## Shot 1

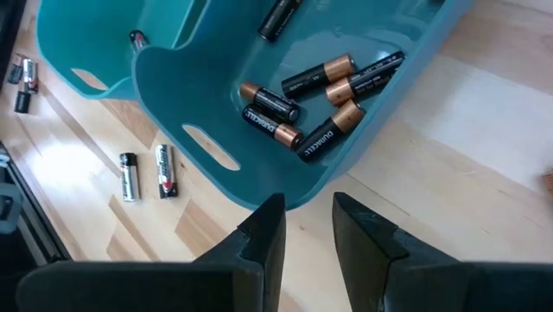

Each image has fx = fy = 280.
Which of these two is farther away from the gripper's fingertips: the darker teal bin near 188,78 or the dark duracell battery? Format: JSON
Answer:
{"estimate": "darker teal bin"}
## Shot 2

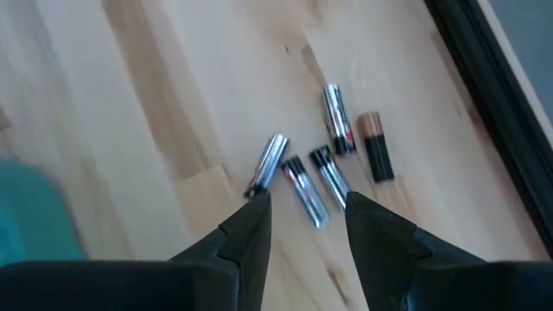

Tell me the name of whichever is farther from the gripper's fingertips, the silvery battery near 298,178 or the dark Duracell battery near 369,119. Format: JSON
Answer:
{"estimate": "dark Duracell battery"}
